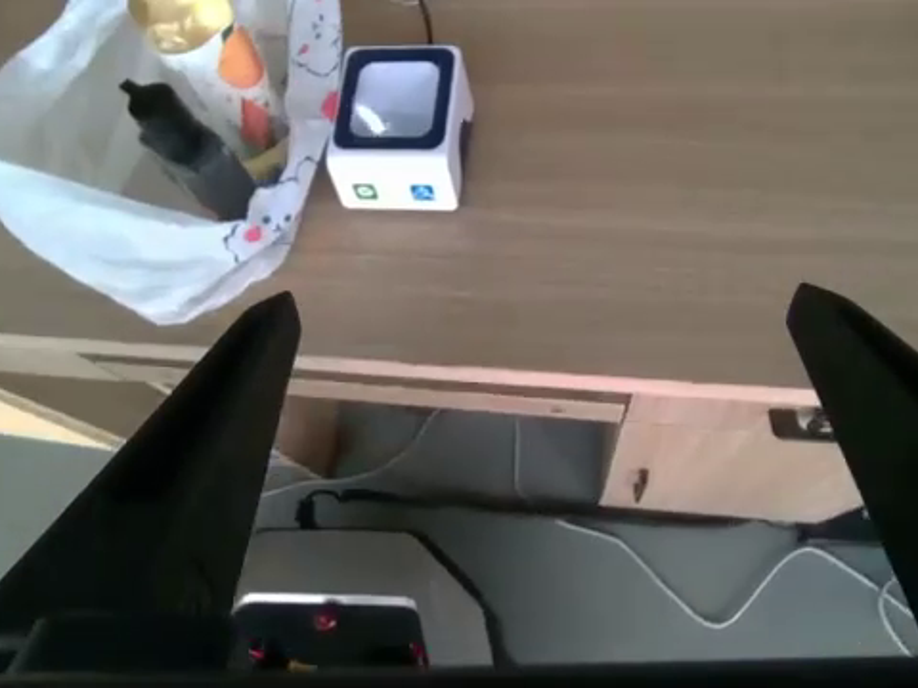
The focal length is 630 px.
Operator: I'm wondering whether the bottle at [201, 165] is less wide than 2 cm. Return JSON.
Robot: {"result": false}
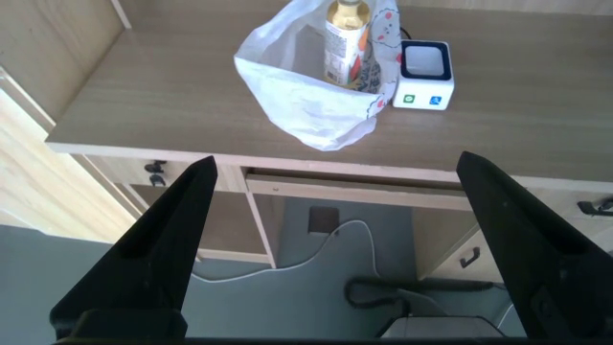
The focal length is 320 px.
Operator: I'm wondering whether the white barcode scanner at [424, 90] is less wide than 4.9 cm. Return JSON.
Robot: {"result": false}
